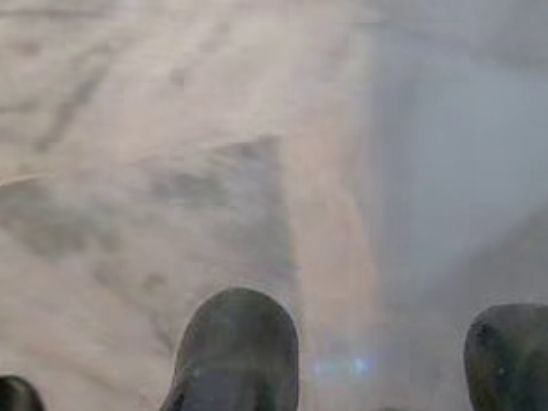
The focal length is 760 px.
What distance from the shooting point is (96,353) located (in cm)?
65.6

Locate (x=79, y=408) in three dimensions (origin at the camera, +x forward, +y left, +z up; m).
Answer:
(0.651, 0.171, -0.178)

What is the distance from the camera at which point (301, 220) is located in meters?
0.64

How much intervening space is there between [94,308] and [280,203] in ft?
0.62

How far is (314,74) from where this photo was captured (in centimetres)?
65.9

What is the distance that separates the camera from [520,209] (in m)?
0.62

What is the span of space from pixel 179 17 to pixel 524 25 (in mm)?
294

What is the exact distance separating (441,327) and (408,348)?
33 millimetres

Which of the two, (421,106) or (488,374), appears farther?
(421,106)

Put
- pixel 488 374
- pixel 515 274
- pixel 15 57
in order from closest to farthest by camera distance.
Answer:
pixel 488 374, pixel 515 274, pixel 15 57

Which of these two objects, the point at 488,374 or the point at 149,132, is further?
the point at 149,132

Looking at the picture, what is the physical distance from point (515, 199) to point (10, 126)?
448mm

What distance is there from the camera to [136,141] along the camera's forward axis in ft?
2.22

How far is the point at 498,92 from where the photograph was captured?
2.074ft

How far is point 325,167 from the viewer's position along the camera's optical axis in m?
0.65

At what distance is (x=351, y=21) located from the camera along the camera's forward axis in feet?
2.16

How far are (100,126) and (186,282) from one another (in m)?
0.16

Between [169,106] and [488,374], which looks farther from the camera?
[169,106]

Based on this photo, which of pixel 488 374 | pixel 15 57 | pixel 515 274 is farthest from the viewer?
pixel 15 57

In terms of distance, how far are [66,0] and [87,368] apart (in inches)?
13.00

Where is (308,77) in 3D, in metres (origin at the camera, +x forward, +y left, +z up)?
(0.659, -0.029, 0.107)

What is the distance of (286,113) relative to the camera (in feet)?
2.16

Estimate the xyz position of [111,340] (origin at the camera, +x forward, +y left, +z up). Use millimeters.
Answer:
(656, 142, -119)
